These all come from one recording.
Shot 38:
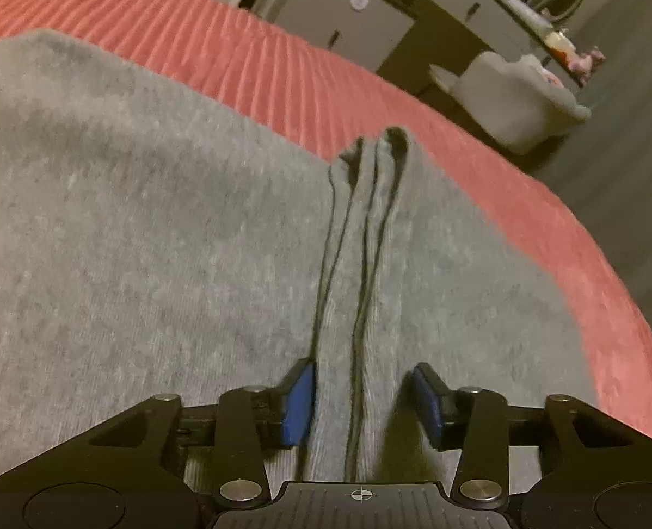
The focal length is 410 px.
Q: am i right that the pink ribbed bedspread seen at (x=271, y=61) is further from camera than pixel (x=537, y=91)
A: no
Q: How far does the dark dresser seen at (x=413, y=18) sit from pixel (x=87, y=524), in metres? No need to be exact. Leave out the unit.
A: 1.44
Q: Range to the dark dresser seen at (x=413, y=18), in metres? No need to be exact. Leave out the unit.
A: 1.15
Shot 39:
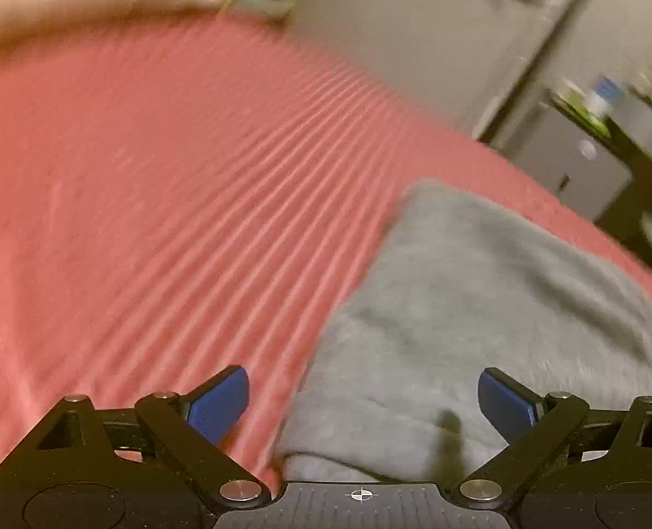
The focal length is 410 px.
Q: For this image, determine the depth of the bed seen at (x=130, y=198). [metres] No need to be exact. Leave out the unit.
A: 0.24
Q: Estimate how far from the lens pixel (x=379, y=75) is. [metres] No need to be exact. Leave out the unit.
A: 1.83
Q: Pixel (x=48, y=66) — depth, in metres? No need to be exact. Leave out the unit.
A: 0.30
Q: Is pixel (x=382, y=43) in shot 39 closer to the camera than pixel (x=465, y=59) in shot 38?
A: no
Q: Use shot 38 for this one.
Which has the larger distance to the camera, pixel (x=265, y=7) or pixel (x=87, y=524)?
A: pixel (x=265, y=7)
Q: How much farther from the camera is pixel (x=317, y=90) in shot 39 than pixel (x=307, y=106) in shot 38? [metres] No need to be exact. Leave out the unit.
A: 0.13
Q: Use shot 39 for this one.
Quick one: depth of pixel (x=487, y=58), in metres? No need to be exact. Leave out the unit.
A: 1.57
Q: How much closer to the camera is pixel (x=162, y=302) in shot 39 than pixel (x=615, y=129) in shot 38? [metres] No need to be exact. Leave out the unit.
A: 1.02
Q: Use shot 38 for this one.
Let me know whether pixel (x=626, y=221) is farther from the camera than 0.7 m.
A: yes
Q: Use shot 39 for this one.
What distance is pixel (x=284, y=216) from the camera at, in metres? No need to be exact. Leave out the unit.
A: 0.28
